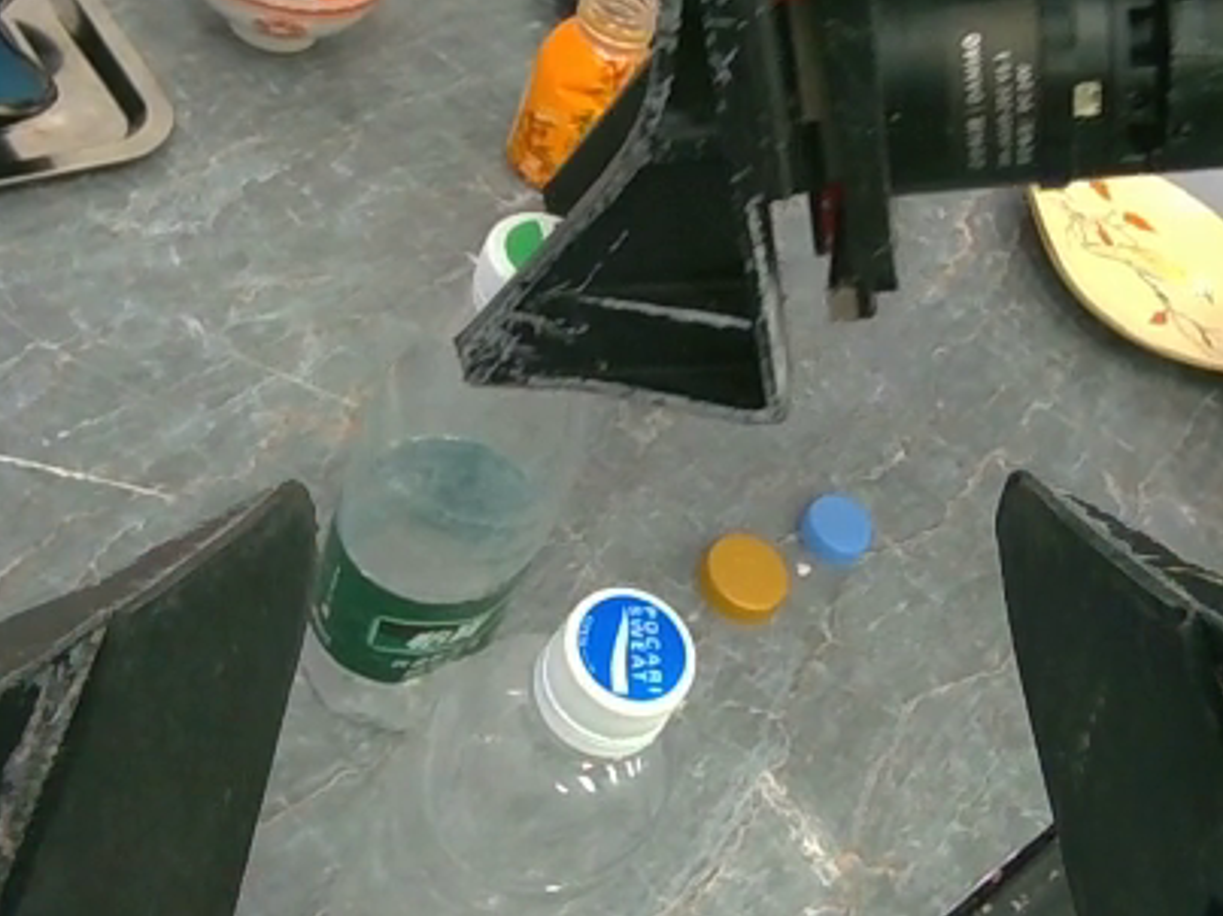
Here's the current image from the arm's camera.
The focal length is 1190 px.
**Should the orange bottle go down or up in the frame in order to reach the cap seen at (x=614, y=668)?**
down

**is the plate seen at (x=1154, y=265) left or right of the cap seen at (x=614, y=668) in this picture?**
right

**If the plate seen at (x=1154, y=265) stays put, which way does the orange bottle go to reach it, right or left?**
right

**Is the cap seen at (x=614, y=668) small enough across to fit between gripper fingers set to 4 cm?**
yep

**Using the cap seen at (x=614, y=668) as the baseline, is the plate seen at (x=1154, y=265) farther from the camera or closer to it?**
farther

**In camera depth, does carrying the orange bottle to the cap seen at (x=614, y=668) take it farther from the lens or closer to the lens?**
closer

